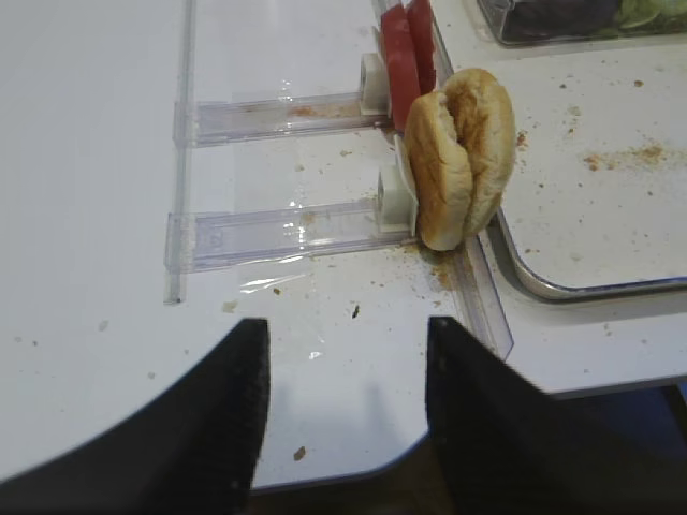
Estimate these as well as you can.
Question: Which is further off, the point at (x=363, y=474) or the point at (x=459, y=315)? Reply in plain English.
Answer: Of the two, the point at (x=363, y=474) and the point at (x=459, y=315), the farther is the point at (x=459, y=315).

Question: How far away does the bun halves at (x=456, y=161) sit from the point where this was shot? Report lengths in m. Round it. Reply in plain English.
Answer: The bun halves at (x=456, y=161) lies at roughly 0.26 m from the camera.

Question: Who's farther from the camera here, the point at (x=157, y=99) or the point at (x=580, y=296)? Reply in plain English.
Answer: Of the two, the point at (x=157, y=99) and the point at (x=580, y=296), the farther is the point at (x=157, y=99).

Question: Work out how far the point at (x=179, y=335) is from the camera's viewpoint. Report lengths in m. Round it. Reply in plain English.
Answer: Along the camera's viewing axis, the point at (x=179, y=335) is 0.29 m out.

